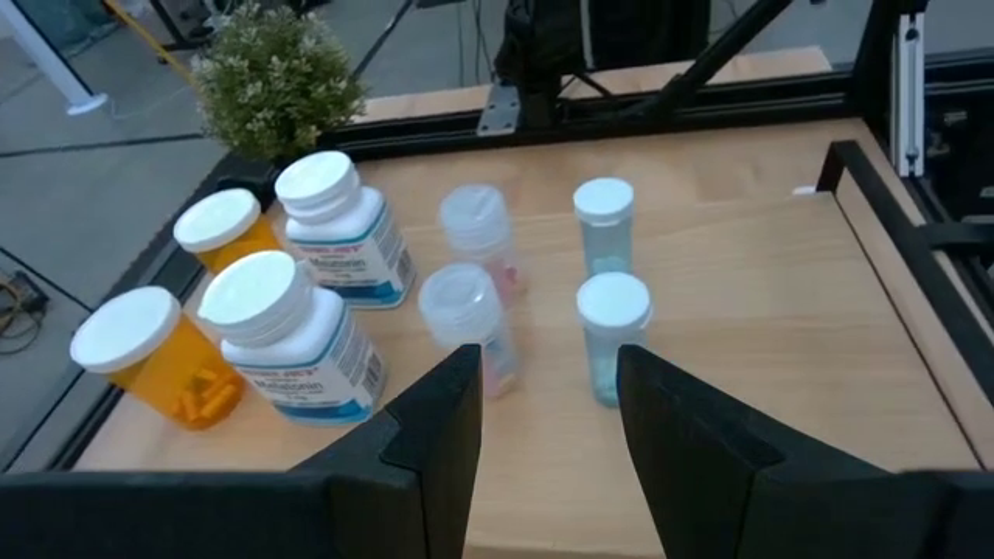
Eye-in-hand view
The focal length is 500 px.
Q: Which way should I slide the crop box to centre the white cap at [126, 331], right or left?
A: left
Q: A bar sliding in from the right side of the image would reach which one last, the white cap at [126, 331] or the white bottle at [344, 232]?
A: the white cap
